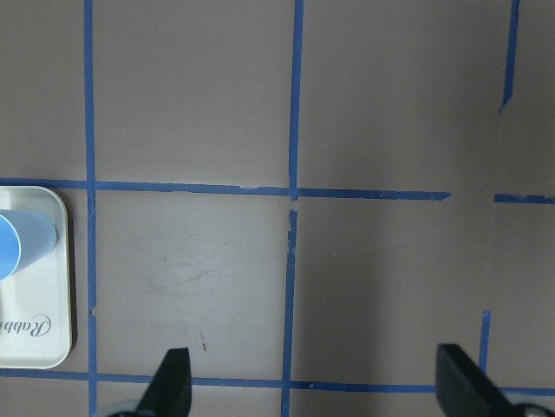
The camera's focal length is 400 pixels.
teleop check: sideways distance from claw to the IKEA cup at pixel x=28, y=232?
left 0.277 m
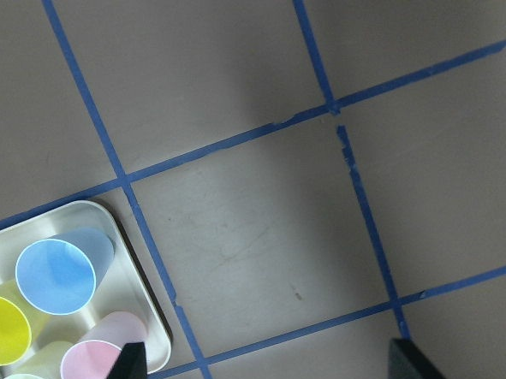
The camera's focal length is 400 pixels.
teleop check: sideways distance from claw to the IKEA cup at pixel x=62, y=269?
left 0.202 m
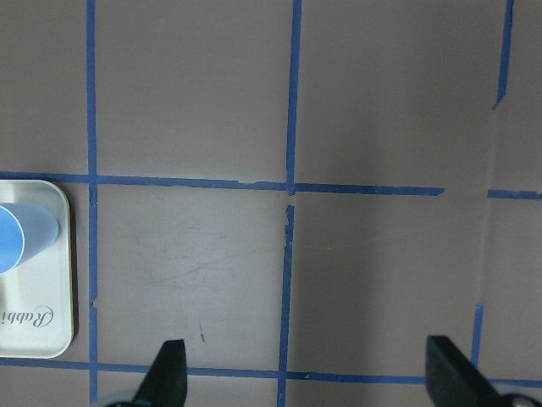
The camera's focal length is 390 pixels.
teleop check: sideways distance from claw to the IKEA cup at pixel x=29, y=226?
left 0.270 m
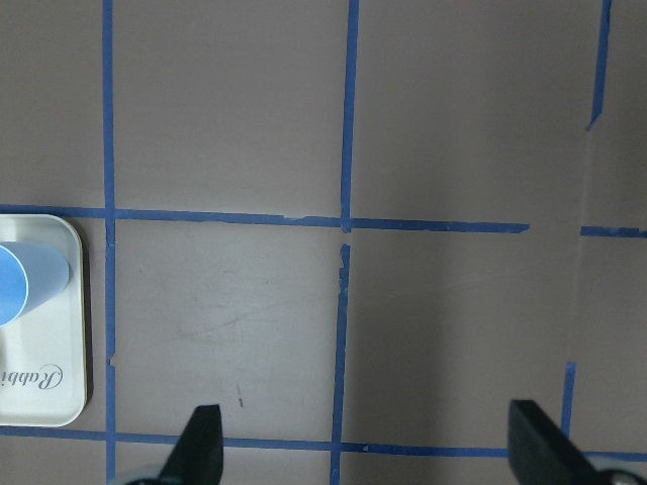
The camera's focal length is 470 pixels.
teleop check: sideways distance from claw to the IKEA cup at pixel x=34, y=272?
left 0.271 m
